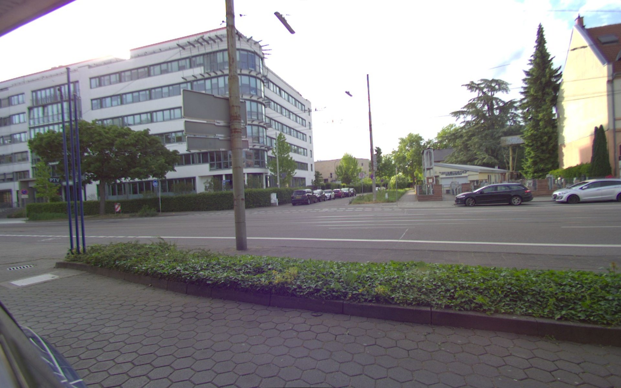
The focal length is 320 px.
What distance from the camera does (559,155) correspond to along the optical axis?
37.5m

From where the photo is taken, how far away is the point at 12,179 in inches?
2134

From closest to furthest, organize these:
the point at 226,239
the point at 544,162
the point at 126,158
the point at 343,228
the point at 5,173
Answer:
the point at 226,239, the point at 343,228, the point at 126,158, the point at 544,162, the point at 5,173

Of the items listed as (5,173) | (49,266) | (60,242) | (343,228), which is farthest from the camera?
(5,173)

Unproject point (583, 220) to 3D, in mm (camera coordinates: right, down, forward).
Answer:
(10455, 999, 12117)

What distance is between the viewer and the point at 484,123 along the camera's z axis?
7394 centimetres

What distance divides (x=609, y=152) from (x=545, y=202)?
9.15m

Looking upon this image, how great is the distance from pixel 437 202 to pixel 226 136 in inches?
889

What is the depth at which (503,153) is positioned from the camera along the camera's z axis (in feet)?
216

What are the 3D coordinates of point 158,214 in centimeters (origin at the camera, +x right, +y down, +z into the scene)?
(-1402, 202, 3077)

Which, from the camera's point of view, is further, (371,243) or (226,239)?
(226,239)

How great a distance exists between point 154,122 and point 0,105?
3325 centimetres

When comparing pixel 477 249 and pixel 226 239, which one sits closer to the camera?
pixel 477 249

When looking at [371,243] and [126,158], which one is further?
[126,158]

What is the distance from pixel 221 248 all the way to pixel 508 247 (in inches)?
322

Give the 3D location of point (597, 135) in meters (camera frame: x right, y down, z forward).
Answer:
(24.04, -4.58, 26.58)

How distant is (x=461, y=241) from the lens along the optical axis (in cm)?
973

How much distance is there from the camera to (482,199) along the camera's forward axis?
22816 mm

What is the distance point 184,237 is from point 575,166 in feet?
125

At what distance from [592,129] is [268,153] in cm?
3882

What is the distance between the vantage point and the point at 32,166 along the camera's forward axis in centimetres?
5175

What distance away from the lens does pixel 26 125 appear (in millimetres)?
52712

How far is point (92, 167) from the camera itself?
29709 millimetres
